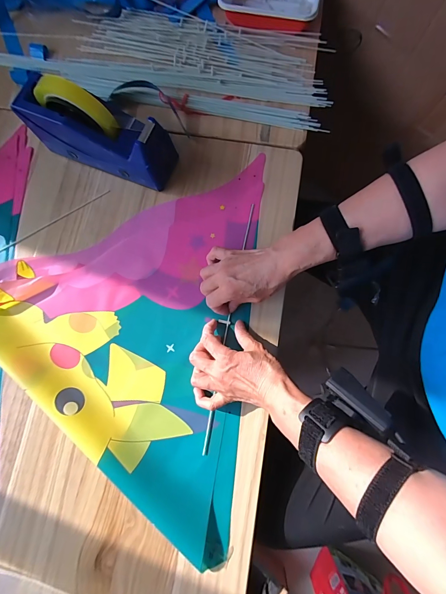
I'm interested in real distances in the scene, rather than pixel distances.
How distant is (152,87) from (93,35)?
0.186 m

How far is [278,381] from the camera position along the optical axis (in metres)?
0.324

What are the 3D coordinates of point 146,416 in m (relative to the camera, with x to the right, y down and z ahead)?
(-0.102, 0.159, 0.410)

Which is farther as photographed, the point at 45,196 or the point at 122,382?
the point at 45,196

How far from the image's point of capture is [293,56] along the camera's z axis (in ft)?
1.535

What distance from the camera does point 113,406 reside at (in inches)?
16.38

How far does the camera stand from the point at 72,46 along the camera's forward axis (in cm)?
50.5

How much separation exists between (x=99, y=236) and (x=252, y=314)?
0.264 meters

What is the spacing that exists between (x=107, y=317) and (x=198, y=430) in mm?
202

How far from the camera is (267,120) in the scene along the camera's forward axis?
451 millimetres

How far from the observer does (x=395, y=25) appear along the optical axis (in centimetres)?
45.2

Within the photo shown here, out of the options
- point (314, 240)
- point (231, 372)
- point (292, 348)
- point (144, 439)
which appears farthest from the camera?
point (292, 348)

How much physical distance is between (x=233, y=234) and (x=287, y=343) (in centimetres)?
55.7

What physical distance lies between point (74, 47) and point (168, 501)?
2.433 ft

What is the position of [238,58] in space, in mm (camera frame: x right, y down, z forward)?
(27, -418, 470)

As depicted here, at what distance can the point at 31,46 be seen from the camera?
50.0 centimetres

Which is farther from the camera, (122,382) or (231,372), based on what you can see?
(122,382)

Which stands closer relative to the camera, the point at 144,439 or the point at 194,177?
the point at 144,439

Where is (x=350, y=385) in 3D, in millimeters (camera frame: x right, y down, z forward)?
(137, 93, 309)

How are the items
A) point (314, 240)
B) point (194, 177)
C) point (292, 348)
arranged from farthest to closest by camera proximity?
point (292, 348)
point (194, 177)
point (314, 240)

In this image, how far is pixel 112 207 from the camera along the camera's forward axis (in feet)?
1.512

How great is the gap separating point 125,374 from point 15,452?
17.1 cm

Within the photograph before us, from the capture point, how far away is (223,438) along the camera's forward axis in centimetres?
40.3
